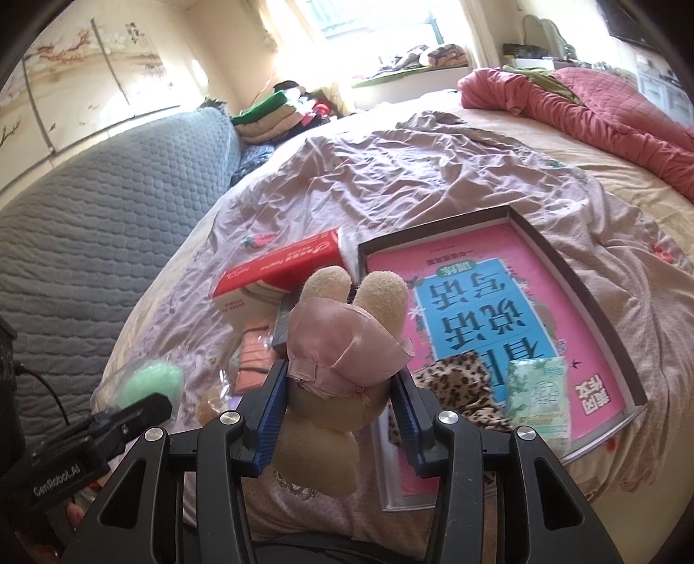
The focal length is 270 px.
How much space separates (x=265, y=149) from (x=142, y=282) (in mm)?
1202

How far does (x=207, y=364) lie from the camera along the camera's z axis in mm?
335

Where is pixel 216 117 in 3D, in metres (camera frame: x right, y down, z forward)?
(-0.823, -1.176, 1.322)

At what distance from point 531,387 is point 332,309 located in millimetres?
161

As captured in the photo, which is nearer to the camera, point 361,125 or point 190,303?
point 190,303

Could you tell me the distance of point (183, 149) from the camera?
981 millimetres

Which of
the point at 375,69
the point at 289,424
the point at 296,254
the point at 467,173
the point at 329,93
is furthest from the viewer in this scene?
the point at 375,69

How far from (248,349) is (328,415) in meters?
0.184

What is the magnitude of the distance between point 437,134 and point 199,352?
75.4 cm

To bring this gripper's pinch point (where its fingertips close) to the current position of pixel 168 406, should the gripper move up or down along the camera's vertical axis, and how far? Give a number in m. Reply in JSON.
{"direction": "down", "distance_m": 0.032}

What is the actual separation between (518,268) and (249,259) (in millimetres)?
472

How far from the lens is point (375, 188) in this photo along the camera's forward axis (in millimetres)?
535

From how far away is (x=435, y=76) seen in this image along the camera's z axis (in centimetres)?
198.2

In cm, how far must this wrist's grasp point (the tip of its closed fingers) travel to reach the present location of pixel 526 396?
13.7

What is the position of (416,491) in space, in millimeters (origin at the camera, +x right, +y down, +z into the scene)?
(54, 141, 152)

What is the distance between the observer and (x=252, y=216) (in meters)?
0.684

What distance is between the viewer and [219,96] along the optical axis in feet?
5.844

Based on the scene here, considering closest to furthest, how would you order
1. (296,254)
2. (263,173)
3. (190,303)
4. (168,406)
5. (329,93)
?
(168,406) → (296,254) → (190,303) → (263,173) → (329,93)

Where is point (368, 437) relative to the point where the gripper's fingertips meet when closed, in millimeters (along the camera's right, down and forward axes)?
(21, 81, 73)

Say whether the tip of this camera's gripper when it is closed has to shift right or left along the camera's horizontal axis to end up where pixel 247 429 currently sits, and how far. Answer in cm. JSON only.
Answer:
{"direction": "left", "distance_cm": 3.0}

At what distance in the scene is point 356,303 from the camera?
0.364 feet

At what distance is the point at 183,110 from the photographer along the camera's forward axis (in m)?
1.292

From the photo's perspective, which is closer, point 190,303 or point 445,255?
point 445,255

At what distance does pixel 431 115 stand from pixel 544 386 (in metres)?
0.863

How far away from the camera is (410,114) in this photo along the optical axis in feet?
3.323

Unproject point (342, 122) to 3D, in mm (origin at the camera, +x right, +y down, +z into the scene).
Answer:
(5, -1040, 1357)

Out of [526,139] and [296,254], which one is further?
[526,139]
